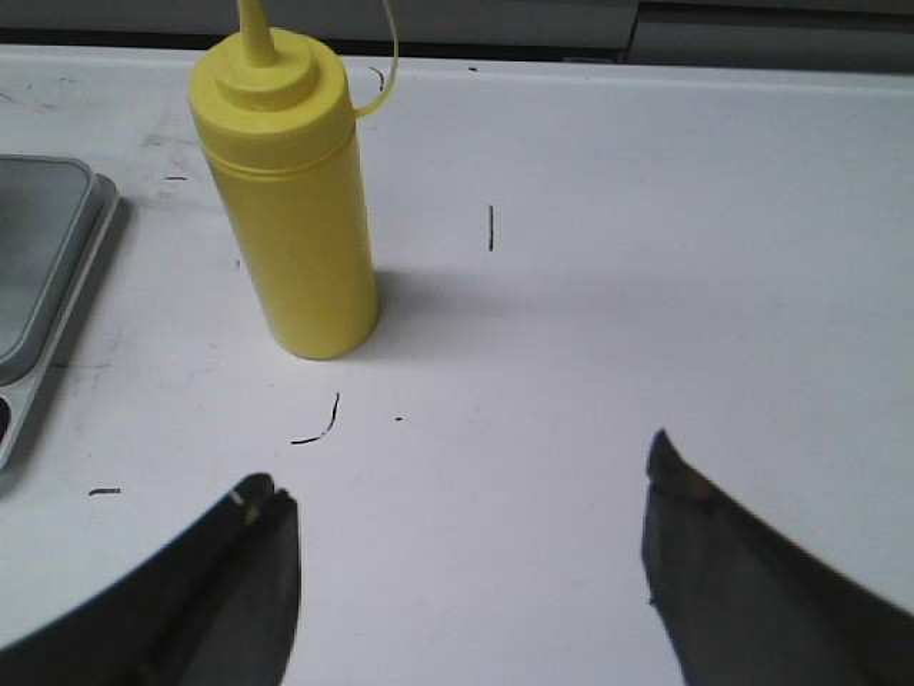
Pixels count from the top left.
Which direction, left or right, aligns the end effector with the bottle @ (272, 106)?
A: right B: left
B
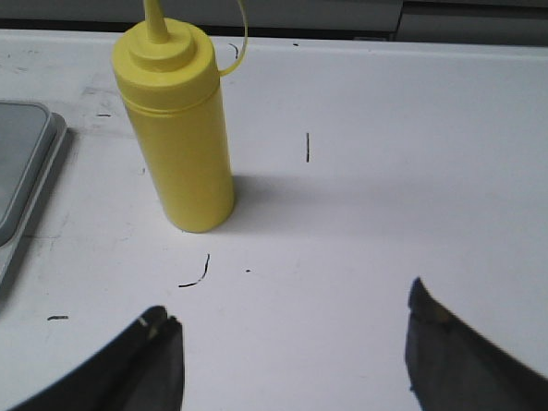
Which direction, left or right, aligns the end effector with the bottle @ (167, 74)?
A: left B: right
A
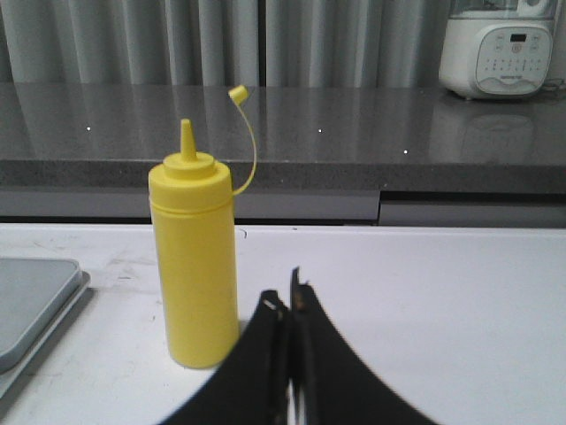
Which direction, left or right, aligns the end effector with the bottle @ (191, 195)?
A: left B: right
A
